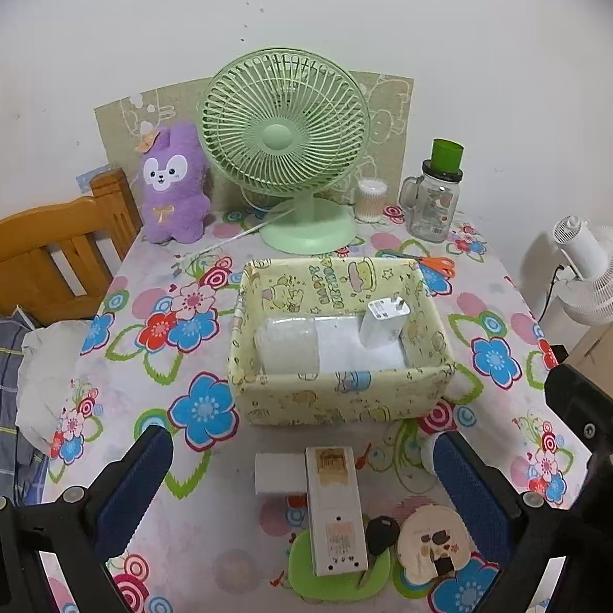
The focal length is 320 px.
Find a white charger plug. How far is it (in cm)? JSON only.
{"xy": [384, 324], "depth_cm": 34.0}
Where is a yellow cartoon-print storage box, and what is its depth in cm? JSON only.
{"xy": [338, 400], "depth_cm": 26.8}
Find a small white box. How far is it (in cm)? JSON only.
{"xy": [279, 472], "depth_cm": 26.9}
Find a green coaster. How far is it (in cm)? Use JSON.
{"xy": [338, 579], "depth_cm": 21.8}
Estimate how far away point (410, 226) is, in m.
0.529
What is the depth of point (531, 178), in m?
0.535
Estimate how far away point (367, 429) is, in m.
0.319
